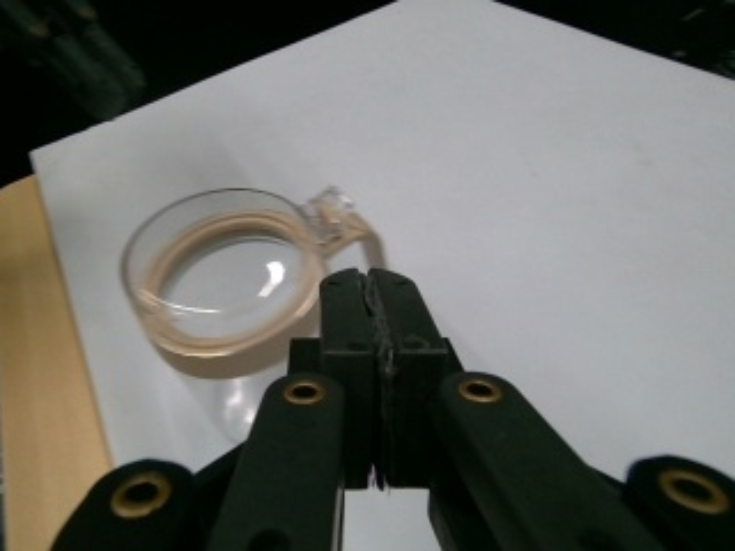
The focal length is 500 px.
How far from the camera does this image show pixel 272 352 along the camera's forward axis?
182 millimetres

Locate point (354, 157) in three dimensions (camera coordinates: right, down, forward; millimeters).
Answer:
(-11, -94, 399)

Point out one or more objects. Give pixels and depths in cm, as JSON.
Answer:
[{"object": "jar", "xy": [180, 246], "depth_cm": 21.4}]

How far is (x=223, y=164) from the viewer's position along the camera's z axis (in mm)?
414

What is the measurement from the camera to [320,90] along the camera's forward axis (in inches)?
18.65

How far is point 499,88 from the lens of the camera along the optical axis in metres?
0.442

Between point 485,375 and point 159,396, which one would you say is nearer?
point 485,375

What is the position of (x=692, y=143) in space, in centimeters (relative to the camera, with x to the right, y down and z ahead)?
(22.3, -9.1, 36.6)

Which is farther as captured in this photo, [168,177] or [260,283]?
[168,177]

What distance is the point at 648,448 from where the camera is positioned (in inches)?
9.21

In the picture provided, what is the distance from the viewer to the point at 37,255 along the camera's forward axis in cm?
37.1

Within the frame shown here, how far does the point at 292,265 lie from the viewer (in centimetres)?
20.5

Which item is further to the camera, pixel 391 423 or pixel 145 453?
pixel 145 453

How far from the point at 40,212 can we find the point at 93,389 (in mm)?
214

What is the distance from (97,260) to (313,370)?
32.8 centimetres

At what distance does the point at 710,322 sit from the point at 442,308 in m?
0.135

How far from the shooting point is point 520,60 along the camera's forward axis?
468 mm

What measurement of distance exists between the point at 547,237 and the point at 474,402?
274 mm
